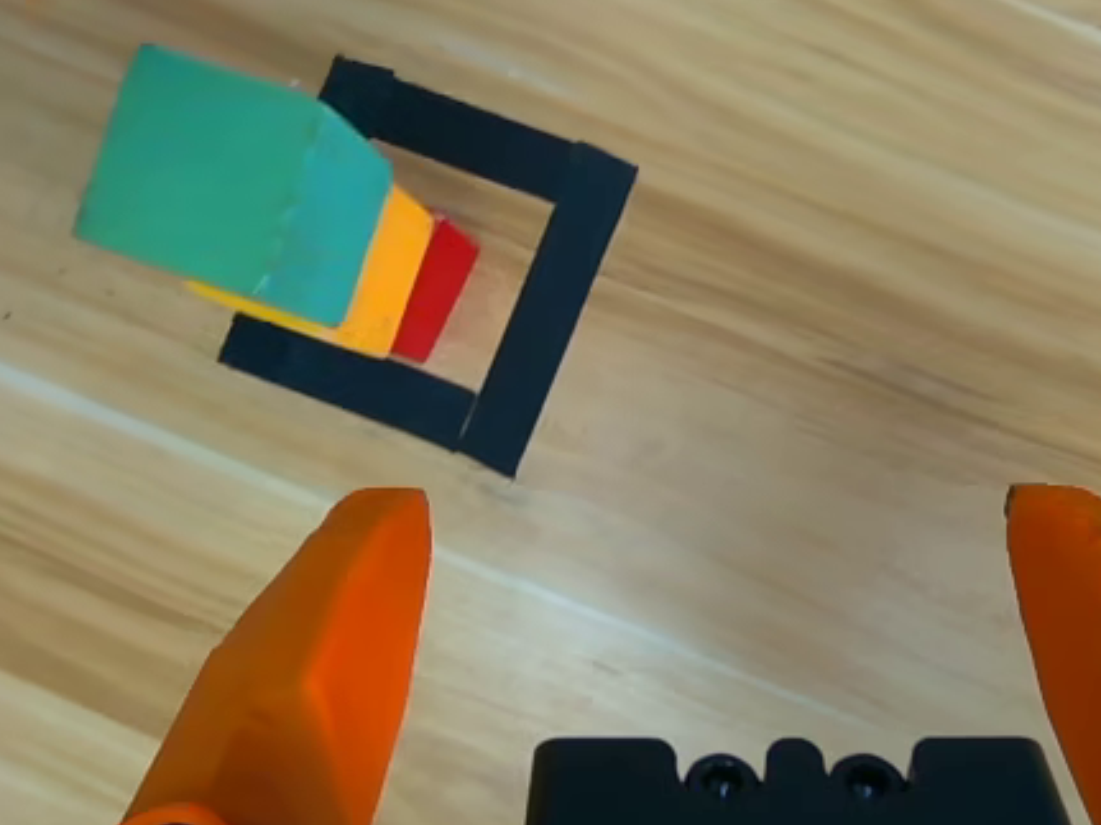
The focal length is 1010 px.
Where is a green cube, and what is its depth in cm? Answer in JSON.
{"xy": [233, 182], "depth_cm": 18.8}
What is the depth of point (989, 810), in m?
0.078
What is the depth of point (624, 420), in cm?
30.6
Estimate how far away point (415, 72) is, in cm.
31.0
